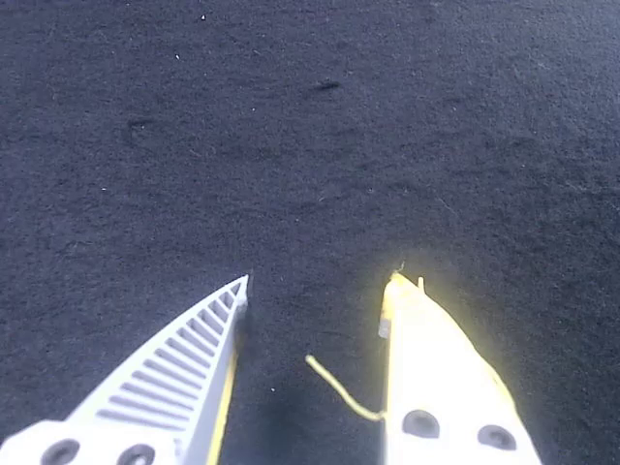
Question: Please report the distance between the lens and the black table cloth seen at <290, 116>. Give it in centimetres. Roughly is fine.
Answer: 23

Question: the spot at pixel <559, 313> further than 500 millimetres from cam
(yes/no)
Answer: no

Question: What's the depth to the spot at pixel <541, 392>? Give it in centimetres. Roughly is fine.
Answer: 19

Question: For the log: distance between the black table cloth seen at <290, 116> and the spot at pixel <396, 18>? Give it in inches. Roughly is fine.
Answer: 4

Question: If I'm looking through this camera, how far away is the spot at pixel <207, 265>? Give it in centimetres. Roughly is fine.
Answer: 19

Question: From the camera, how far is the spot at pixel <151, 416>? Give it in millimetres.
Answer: 83

